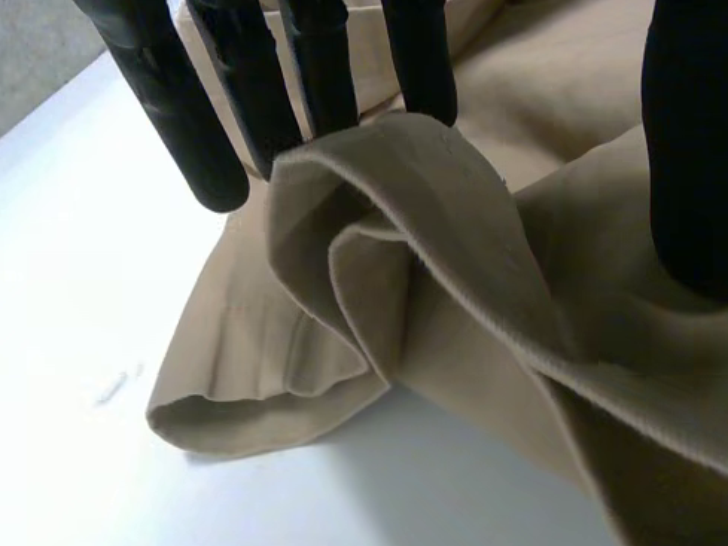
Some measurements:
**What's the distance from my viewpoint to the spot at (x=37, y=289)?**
49.3 centimetres.

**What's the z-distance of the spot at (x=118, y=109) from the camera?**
61.4 centimetres.

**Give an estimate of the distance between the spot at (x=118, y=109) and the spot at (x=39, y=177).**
10.2 centimetres.

